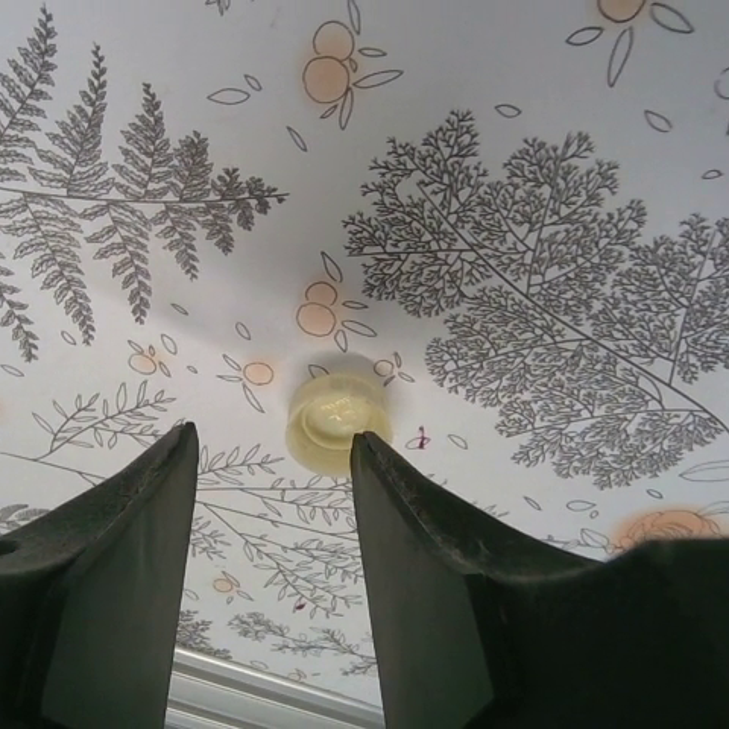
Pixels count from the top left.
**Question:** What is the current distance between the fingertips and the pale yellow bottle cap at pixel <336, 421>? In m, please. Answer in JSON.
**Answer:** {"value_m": 0.033}

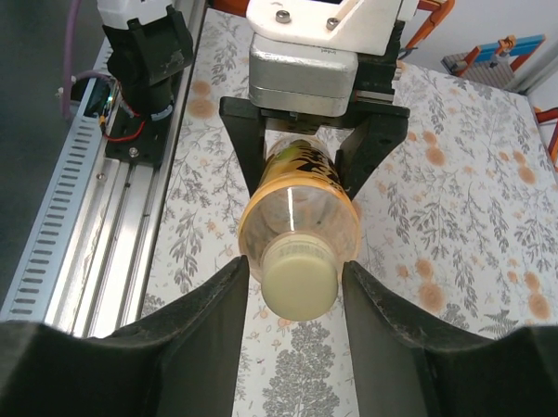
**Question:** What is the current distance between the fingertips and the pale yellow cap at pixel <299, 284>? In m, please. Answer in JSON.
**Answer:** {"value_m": 0.009}

